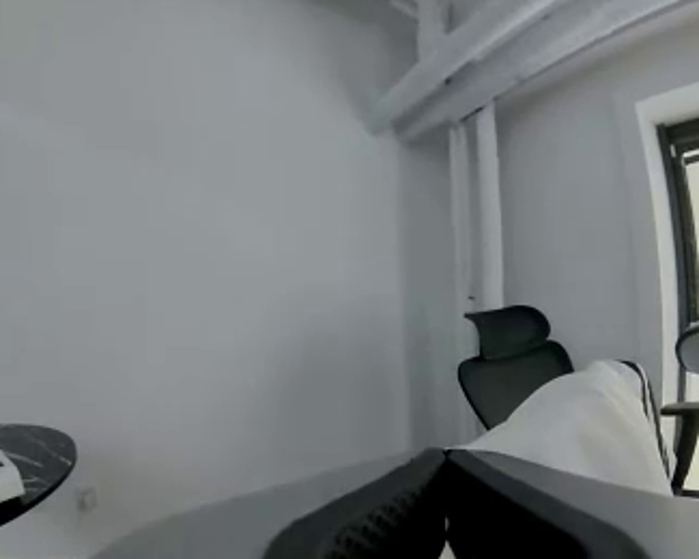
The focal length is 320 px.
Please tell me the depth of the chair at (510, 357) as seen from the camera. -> 3.0 feet
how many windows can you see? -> there's one window, partly in view on the right.
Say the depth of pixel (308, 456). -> 4.7 feet
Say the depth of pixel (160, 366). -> 4.1 feet
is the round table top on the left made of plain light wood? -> no, it's dark and marbled
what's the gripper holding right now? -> nothing that i can see
